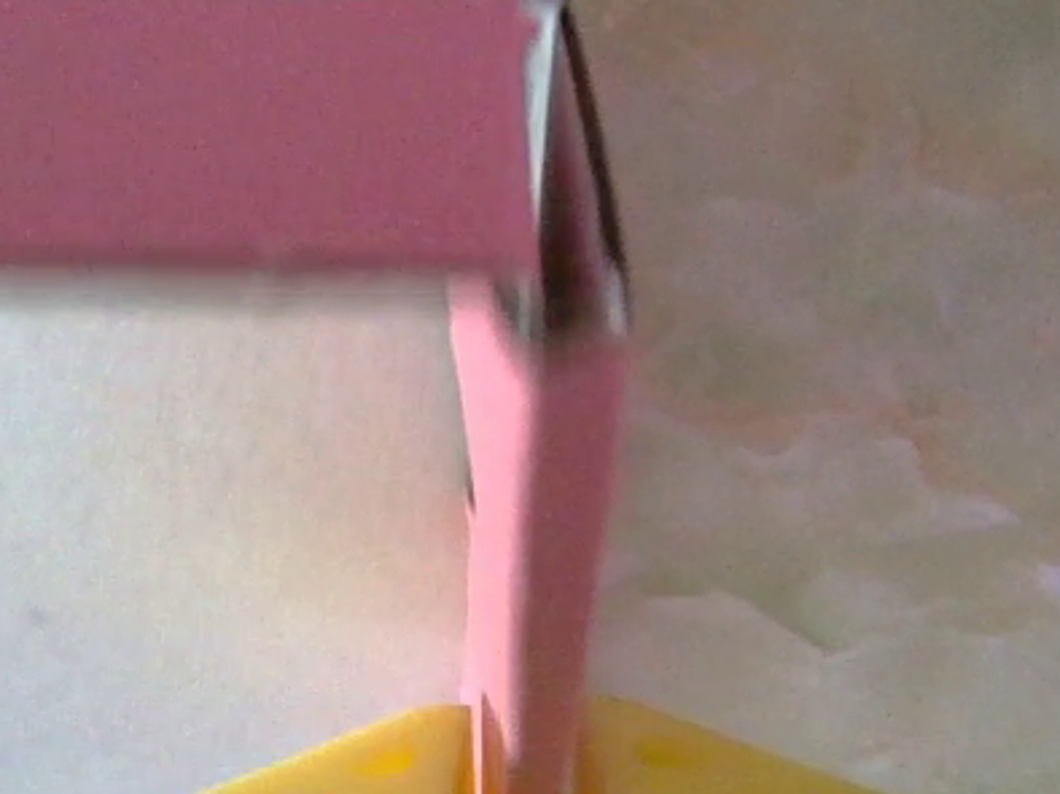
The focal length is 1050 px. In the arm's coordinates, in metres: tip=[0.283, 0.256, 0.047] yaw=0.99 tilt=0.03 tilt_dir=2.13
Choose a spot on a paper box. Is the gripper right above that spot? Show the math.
Paper box: pixel (44, 553)
Going straight down, the gripper lands at: (516, 530)
Error right in the image ≈ -0.056 m
Error up in the image ≈ 0.000 m
Image right, in the arm's axes = (cos(yaw), sin(yaw)) = (cos(0.99), sin(0.99)) = (0.549, 0.836)
Image up, in the arm's axes = (-sin(yaw), cos(yaw)) = (-0.836, 0.549)
Move = error right * image right + error up * image up = -0.056 * (0.549, 0.836) + 0.000 * (-0.836, 0.549) = (-0.031, -0.047) m
Target = tip + move = (0.283, 0.256) + (-0.031, -0.047) = (0.252, 0.209) m
Length of the move = sqrt((-0.031)^2 + (-0.047)^2) = 0.056 m
Lined up (within 0.02 m)? 0.056 >= 0.02, so no
